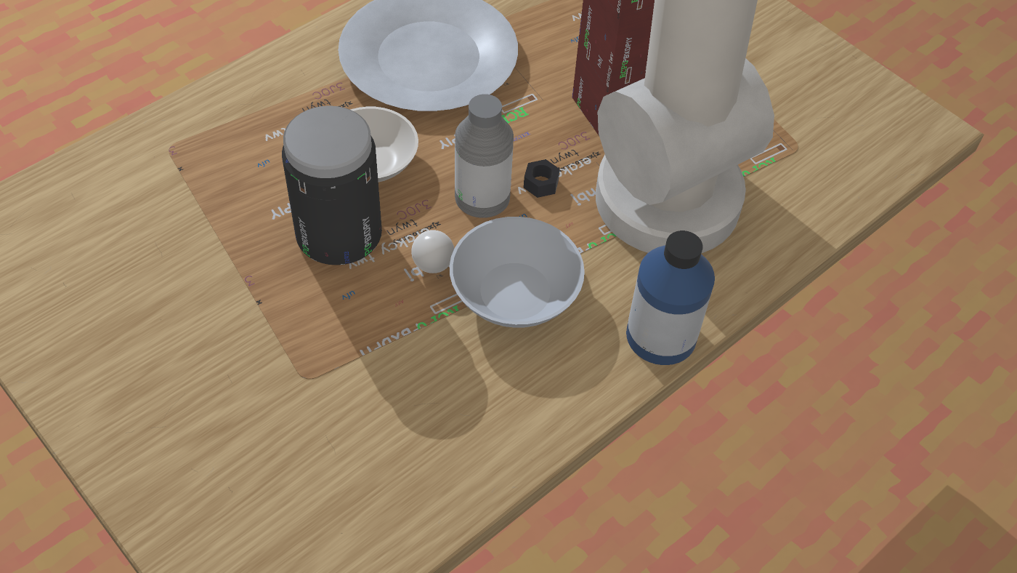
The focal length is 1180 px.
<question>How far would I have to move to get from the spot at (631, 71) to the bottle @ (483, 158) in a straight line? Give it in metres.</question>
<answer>0.184 m</answer>
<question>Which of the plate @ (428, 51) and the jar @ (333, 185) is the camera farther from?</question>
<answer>The plate</answer>
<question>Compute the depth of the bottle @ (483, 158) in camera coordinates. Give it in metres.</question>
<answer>1.075 m</answer>
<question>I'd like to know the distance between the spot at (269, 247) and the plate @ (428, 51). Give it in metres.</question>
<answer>0.302 m</answer>
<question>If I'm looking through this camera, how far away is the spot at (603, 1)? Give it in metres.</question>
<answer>1.099 m</answer>
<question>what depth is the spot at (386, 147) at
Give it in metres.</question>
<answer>1.188 m</answer>
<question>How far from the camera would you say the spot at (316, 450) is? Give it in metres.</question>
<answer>0.988 m</answer>
